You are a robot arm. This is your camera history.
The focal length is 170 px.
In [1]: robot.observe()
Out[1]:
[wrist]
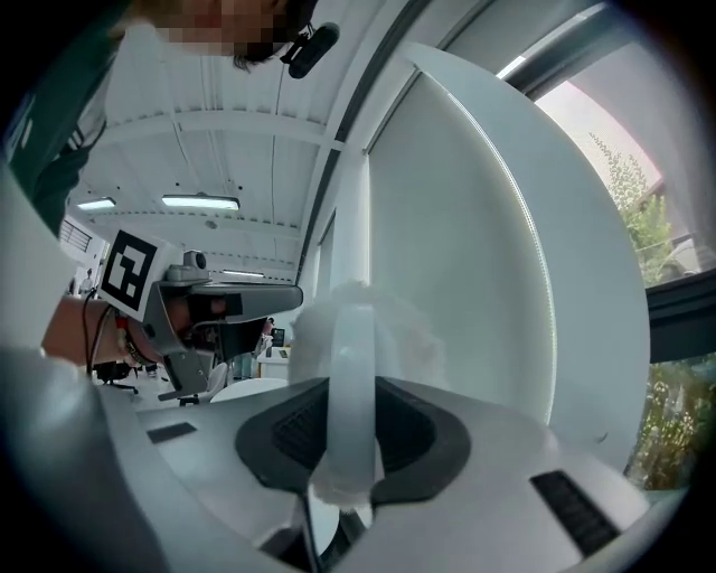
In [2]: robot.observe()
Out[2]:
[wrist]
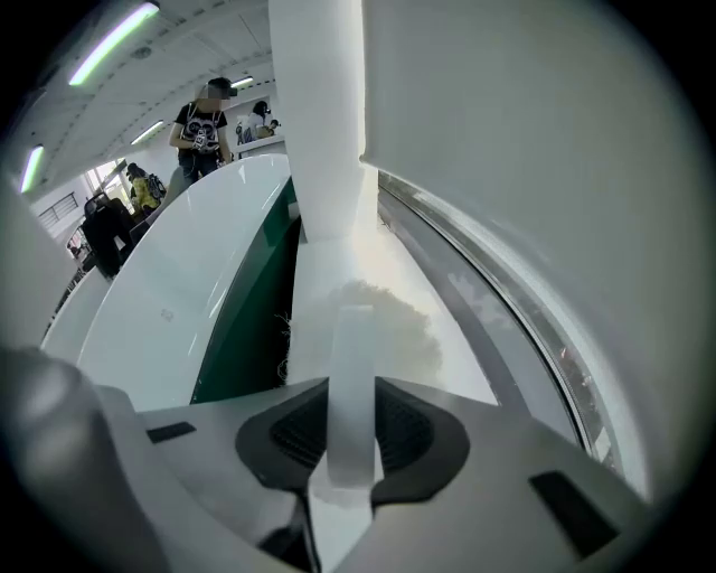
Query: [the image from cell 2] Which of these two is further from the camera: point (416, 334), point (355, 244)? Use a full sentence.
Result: Measured from the camera, the farther of point (416, 334) and point (355, 244) is point (355, 244).
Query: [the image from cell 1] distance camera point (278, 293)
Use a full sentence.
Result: The range from the camera to point (278, 293) is 6.2 inches.
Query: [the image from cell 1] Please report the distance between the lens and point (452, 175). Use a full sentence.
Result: The image puts point (452, 175) at a depth of 16.8 inches.
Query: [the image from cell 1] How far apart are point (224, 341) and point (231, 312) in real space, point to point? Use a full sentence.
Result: A string stretched from point (224, 341) to point (231, 312) would measure 2.3 inches.
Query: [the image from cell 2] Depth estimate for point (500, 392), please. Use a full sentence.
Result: The distance between the camera and point (500, 392) comes out to 6.4 inches.
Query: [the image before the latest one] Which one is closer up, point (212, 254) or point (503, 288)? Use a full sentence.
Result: Of point (212, 254) and point (503, 288), the camera is closer to point (503, 288).
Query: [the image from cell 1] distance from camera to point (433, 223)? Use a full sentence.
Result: The distance between the lens and point (433, 223) is 19.9 inches.
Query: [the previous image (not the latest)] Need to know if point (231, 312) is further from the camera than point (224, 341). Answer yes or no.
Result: No
